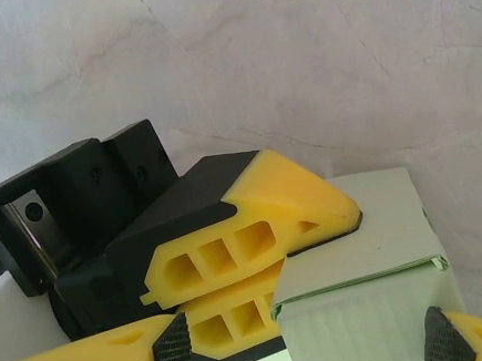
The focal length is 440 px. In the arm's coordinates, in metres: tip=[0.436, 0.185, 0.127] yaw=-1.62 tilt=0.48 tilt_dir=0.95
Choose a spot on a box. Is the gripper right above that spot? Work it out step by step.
Box: pixel (355, 296)
Going straight down, the gripper lands at: (317, 323)
Gap right in the picture ≈ 0.009 m
Gap up in the picture ≈ 0.006 m
Picture right, in the arm's axes = (cos(yaw), sin(yaw)) = (cos(-1.62), sin(-1.62)) = (-0.049, -0.999)
Picture up, in the arm's axes = (-sin(yaw), cos(yaw)) = (0.999, -0.049)
Move = gap right × picture right + gap up × picture up = 0.009 × (-0.049, -0.999) + 0.006 × (0.999, -0.049) = (0.006, -0.009) m
Goal = tip + move = (0.436, 0.185) + (0.006, -0.009) = (0.442, 0.176) m
Length of the move = √(0.006² + (-0.009)²) = 0.011 m
Lined up (within 0.02 m)? 0.011 < 0.02, so yes
